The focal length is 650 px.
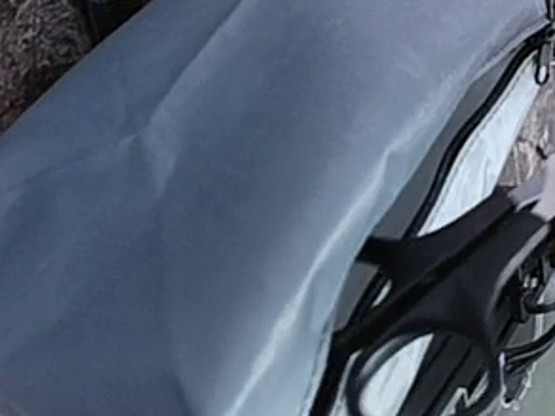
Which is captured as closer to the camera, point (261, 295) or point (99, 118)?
point (261, 295)

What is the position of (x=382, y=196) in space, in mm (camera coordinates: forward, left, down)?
(116, -19, -2)

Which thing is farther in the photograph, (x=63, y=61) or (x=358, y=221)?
(x=63, y=61)

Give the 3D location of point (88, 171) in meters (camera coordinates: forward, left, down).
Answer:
(0.123, 0.037, -0.007)

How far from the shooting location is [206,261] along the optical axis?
102 millimetres

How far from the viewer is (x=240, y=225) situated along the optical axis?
0.106 m

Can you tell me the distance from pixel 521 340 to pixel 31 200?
457mm

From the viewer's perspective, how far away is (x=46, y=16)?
0.164 m

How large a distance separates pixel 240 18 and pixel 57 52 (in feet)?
0.179

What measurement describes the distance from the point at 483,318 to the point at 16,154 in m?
0.102

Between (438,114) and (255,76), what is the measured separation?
1.48 inches

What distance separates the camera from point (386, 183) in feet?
0.385

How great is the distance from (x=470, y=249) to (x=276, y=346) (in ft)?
0.181

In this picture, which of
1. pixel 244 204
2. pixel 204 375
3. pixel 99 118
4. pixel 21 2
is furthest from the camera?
pixel 21 2

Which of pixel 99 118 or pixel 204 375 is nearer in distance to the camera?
pixel 204 375

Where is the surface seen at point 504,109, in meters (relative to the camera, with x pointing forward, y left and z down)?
(0.182, -0.066, -0.030)

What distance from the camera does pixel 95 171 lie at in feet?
0.403

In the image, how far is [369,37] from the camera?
136mm

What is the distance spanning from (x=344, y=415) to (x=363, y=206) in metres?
0.039

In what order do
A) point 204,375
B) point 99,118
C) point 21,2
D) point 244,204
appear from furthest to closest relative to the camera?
point 21,2 → point 99,118 → point 244,204 → point 204,375

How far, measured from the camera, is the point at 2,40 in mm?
155

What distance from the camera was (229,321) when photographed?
93mm

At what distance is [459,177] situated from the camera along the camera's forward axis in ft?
0.542
